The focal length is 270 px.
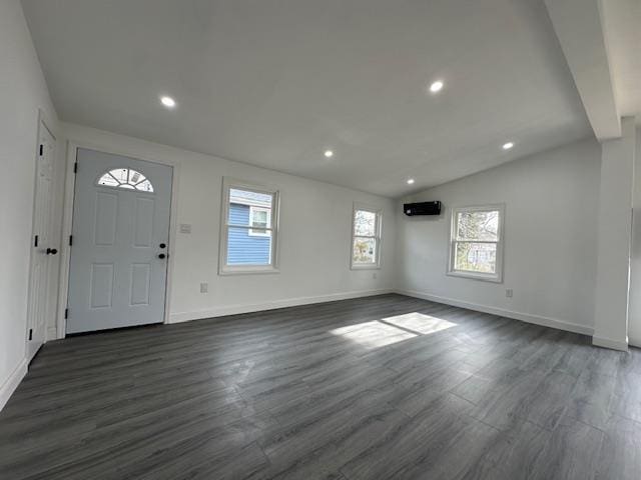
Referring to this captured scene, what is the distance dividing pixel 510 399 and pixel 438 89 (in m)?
2.82

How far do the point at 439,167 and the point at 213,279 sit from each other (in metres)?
4.13

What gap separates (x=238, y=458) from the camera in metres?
1.42

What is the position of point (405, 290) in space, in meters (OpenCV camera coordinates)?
(1.94, 1.16, 6.29)

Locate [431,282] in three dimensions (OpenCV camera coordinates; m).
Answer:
(2.32, 0.89, 5.75)

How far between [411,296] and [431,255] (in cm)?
103

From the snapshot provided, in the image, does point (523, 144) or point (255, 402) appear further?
point (523, 144)

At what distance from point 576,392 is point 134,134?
5066 millimetres

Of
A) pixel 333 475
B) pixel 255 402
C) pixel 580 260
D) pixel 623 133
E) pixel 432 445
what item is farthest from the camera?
pixel 580 260

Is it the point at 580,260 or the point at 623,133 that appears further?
the point at 580,260

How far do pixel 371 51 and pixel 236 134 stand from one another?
1852 mm

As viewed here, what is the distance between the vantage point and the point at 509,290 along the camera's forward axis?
461 cm

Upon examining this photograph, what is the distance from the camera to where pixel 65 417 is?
5.52 feet

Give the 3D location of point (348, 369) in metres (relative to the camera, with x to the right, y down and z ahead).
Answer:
(0.25, 1.17, 2.47)

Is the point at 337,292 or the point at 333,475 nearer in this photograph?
the point at 333,475

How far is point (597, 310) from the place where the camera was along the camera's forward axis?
341 cm

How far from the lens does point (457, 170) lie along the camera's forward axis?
4.93m

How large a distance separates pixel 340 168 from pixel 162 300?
10.7 ft

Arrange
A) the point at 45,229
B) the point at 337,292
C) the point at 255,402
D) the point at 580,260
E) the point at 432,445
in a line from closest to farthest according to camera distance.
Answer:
the point at 432,445 < the point at 255,402 < the point at 45,229 < the point at 580,260 < the point at 337,292

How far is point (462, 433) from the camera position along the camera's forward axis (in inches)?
66.1

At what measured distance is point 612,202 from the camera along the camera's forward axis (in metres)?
3.34

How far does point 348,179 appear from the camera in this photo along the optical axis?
16.9ft

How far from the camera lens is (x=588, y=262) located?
3.89 m
